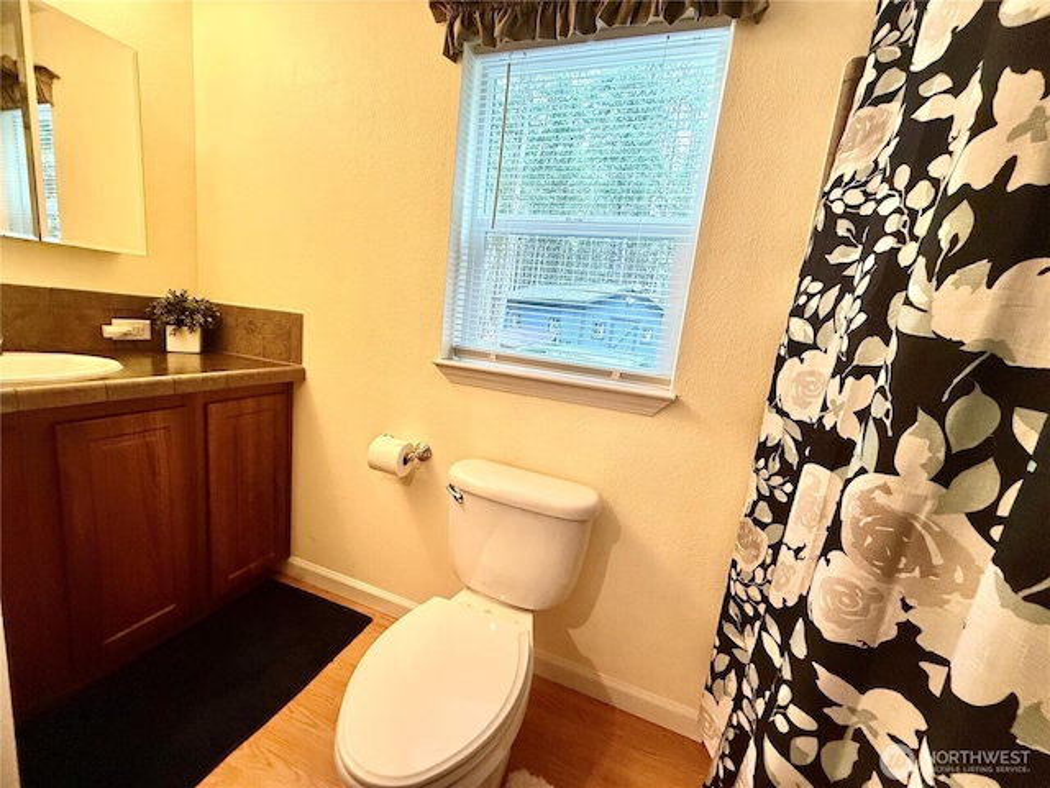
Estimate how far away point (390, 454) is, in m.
1.343
